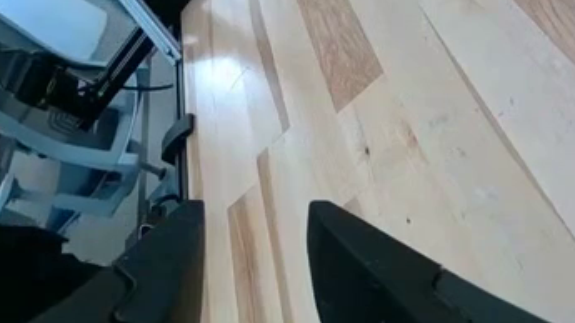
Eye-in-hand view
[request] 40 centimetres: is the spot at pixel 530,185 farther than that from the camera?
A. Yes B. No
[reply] B. No
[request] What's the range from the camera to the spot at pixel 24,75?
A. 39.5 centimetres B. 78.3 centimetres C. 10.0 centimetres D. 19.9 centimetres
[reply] B. 78.3 centimetres
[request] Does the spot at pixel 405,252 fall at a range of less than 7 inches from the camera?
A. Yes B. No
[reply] A. Yes
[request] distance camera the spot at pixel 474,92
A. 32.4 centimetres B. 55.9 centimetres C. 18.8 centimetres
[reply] A. 32.4 centimetres
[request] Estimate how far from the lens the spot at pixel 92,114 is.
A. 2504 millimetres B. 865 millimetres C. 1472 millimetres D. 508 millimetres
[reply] B. 865 millimetres
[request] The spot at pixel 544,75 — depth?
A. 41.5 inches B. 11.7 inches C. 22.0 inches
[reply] B. 11.7 inches
